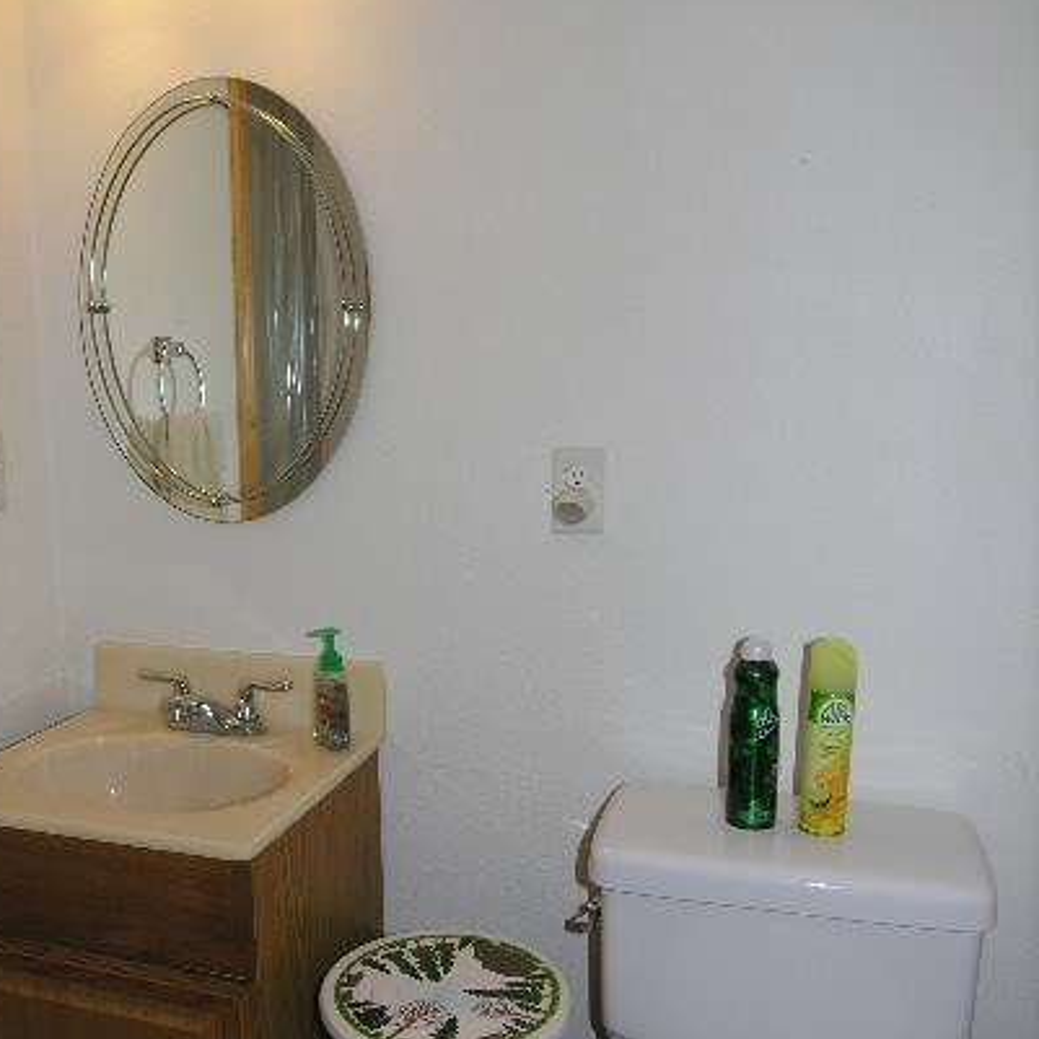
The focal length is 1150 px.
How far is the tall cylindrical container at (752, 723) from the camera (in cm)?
143.1
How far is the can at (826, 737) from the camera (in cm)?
140.6
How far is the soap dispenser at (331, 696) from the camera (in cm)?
164.8
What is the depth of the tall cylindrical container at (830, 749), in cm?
140.6
